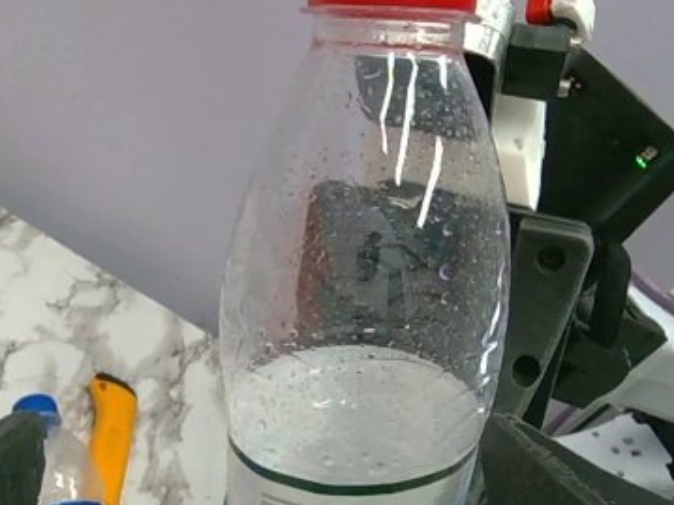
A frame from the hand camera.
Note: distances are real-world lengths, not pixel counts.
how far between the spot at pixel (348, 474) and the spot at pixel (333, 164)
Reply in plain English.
The direct distance between the spot at pixel (348, 474) and the spot at pixel (333, 164) works out to 5.5 cm.
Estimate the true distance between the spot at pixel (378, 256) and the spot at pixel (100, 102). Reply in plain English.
From the spot at pixel (378, 256) to the spot at pixel (100, 102) it is 60.1 cm.
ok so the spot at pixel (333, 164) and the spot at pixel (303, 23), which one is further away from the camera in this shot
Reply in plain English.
From the camera's viewpoint, the farther of the spot at pixel (333, 164) and the spot at pixel (303, 23) is the spot at pixel (303, 23).
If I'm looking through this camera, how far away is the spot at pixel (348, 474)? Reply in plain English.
The spot at pixel (348, 474) appears at a camera distance of 13.0 cm.
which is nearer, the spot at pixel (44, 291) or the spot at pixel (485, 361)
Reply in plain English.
Of the two, the spot at pixel (44, 291) and the spot at pixel (485, 361), the one nearest the camera is the spot at pixel (485, 361).
